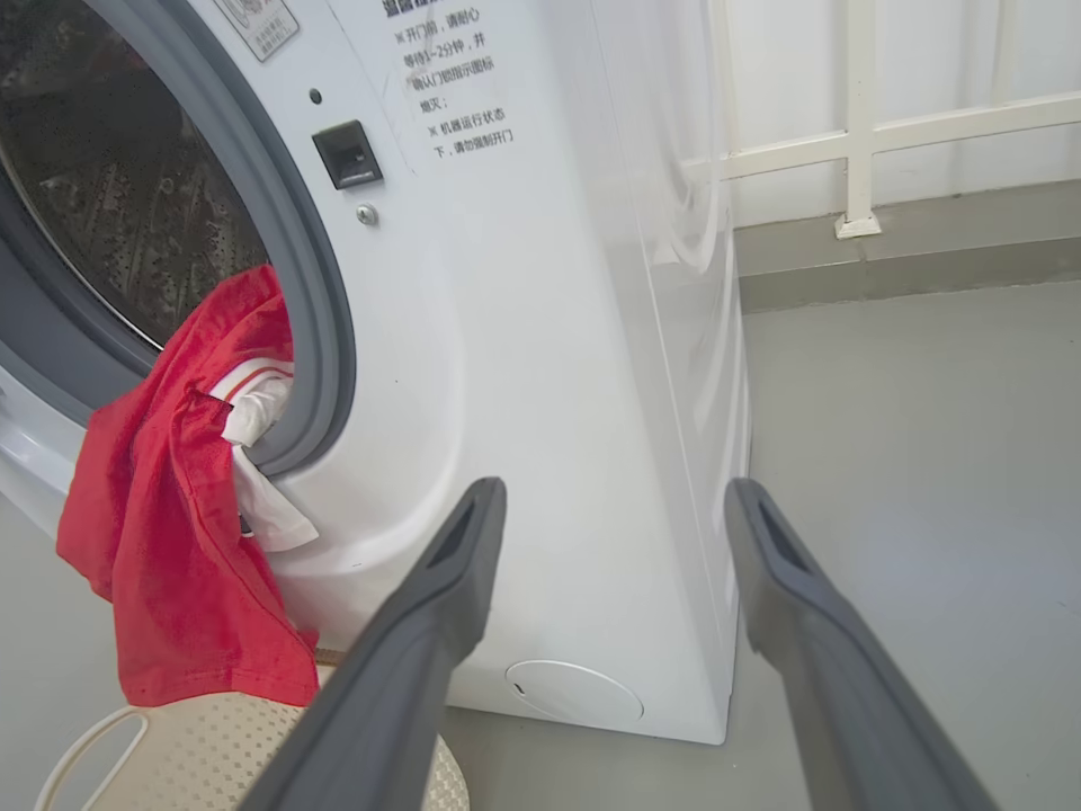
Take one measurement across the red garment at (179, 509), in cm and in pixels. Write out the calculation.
Real span ≈ 25.2 cm
Endpoints: (166, 344), (194, 695)
Span in the image = sqrt((194 - 166)^2 + (695 - 344)^2) = 352 px
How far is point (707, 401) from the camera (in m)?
0.381
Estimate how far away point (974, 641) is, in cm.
44.8
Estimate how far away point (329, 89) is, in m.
0.197
